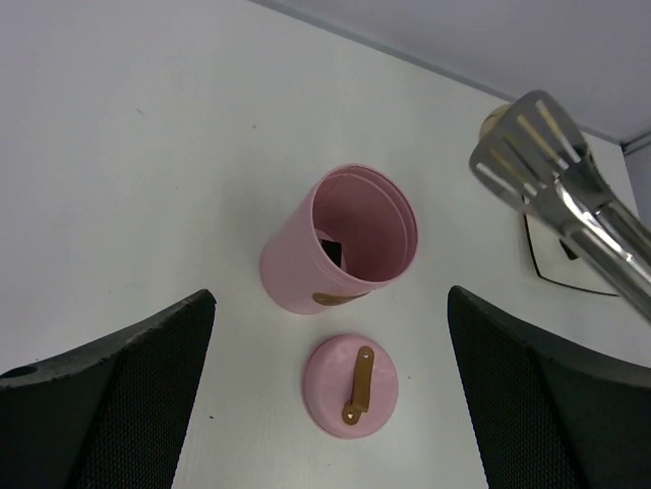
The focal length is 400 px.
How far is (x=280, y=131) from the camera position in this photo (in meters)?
0.512

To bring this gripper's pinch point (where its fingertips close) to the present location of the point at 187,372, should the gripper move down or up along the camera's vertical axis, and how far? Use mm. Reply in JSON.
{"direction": "down", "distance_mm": 20}

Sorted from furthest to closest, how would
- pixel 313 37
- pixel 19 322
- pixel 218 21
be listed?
pixel 313 37 → pixel 218 21 → pixel 19 322

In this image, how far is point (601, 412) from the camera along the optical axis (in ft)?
0.206

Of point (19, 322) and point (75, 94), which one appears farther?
point (75, 94)

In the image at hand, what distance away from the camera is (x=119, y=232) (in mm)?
396

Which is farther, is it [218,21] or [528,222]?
[528,222]

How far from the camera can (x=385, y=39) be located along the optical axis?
64.9 centimetres

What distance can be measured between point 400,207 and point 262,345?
20.1 cm

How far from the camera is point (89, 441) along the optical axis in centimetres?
7.4

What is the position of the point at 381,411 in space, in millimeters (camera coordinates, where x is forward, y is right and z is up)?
(424, 54, -176)

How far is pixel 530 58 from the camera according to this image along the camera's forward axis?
67.8 cm

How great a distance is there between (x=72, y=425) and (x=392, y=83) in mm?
644

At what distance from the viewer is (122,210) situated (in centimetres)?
40.4

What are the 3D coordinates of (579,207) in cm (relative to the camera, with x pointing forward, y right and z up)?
(24.5, 15.4, 2.4)

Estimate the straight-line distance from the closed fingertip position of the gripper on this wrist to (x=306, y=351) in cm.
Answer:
30.3

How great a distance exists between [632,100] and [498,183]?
28.12 inches

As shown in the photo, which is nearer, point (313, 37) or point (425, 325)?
point (425, 325)

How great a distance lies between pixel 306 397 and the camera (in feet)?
1.357

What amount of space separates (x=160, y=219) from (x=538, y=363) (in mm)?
405

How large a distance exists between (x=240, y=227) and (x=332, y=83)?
270 mm

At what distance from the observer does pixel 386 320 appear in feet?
1.596

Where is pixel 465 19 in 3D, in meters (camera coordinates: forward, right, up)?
(0.613, 0.208, 0.350)

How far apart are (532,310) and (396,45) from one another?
47.5 centimetres

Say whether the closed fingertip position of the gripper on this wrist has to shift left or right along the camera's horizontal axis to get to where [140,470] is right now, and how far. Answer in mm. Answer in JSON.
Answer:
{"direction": "left", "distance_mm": 43}

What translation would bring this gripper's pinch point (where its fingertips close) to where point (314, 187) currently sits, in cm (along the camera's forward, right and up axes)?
(17.4, -1.2, 6.5)

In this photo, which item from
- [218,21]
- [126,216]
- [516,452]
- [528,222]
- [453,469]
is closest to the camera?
[516,452]
